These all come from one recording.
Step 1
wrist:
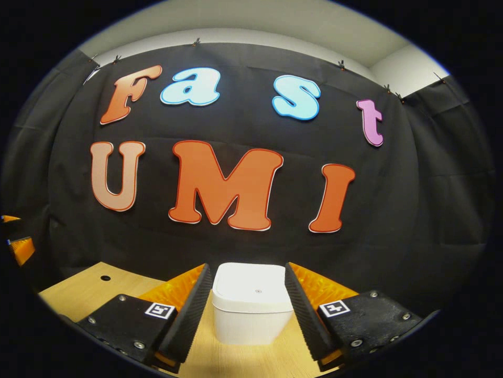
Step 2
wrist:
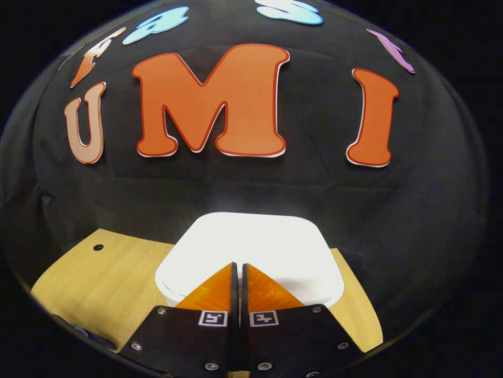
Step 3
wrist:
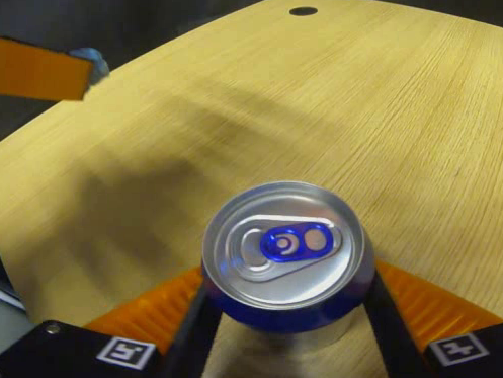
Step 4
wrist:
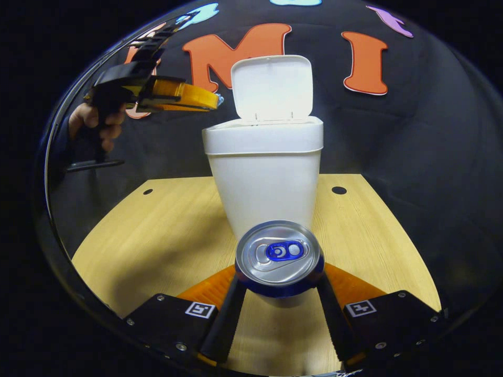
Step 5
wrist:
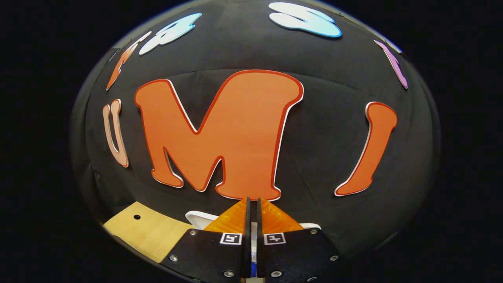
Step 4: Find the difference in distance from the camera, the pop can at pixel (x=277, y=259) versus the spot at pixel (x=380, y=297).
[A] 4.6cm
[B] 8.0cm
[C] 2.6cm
A
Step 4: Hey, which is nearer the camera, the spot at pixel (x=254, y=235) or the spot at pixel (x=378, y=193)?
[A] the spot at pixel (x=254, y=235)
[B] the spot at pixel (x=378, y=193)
A
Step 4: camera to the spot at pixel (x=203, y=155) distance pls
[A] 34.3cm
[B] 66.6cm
B
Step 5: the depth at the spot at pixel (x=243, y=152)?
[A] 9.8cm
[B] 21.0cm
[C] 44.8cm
B
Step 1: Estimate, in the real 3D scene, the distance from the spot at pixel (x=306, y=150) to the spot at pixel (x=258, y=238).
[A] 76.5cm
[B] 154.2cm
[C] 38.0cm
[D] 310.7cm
C
